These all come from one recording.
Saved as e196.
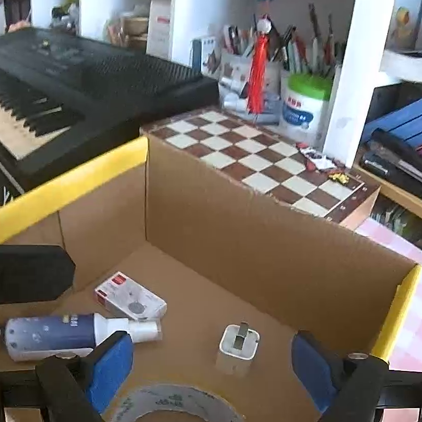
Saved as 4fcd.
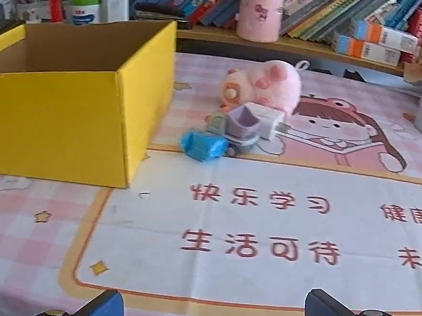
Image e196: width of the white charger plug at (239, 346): 2.7 centimetres
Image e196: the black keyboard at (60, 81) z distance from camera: 63.3 centimetres
